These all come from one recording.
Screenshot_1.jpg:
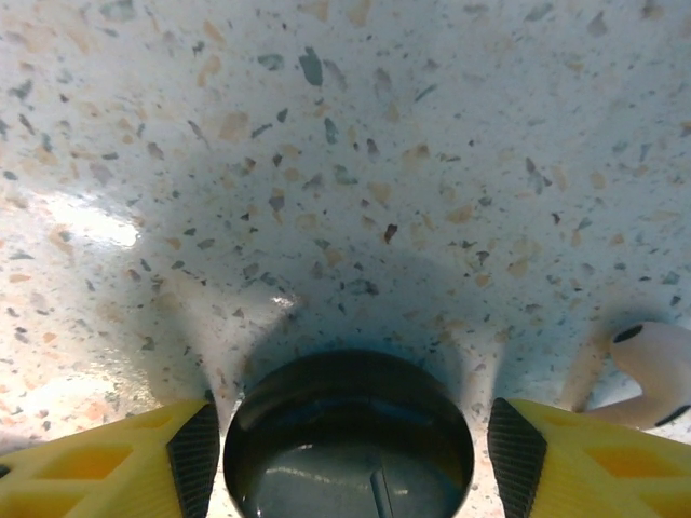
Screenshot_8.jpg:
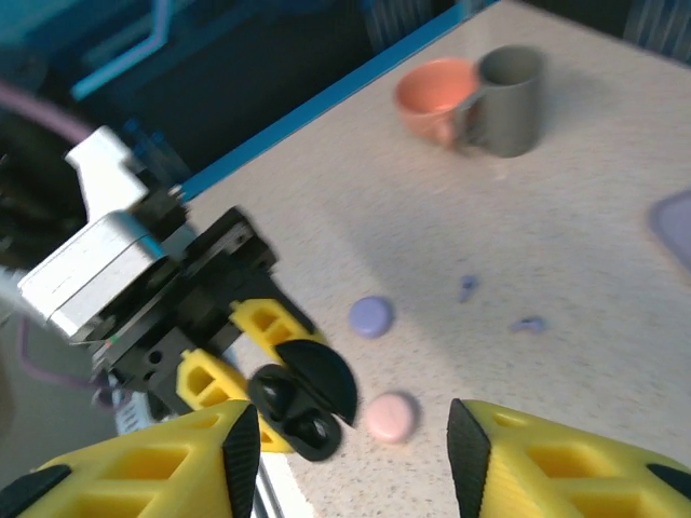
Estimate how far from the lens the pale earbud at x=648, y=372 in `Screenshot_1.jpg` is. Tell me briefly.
About 80 millimeters from the camera.
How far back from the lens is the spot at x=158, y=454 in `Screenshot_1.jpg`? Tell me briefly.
67 millimeters, roughly.
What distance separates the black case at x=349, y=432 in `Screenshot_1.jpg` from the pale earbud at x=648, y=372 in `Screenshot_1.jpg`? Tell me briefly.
Roughly 58 millimeters.
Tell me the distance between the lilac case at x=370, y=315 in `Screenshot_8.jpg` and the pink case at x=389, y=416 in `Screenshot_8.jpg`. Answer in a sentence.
My estimate is 114 millimeters.
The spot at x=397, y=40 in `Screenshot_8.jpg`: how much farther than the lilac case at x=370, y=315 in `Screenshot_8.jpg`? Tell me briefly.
Estimated 326 millimeters.
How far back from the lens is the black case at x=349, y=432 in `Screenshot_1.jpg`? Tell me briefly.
Approximately 72 millimeters.
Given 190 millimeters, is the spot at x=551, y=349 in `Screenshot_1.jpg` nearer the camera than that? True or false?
true
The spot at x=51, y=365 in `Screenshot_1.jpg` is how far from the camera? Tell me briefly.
Close to 86 millimeters.
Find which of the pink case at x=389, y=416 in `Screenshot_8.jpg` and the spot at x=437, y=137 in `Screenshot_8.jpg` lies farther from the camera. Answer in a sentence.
My answer is the spot at x=437, y=137 in `Screenshot_8.jpg`.
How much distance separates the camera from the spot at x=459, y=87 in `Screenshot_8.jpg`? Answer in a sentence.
It's about 590 millimeters away.
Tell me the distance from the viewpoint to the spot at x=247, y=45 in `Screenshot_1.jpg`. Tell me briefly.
60 millimeters or so.
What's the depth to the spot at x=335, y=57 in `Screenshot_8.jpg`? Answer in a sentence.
The spot at x=335, y=57 in `Screenshot_8.jpg` sits about 771 millimeters away.
